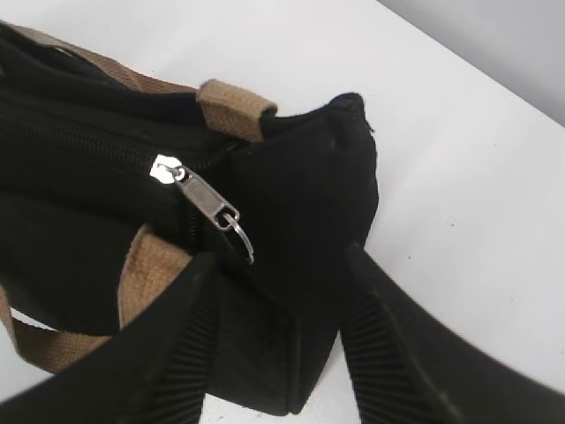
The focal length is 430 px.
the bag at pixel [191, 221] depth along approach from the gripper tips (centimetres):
3.6
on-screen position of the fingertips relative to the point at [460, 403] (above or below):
above
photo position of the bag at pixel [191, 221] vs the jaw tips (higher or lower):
higher
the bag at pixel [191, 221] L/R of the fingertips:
left
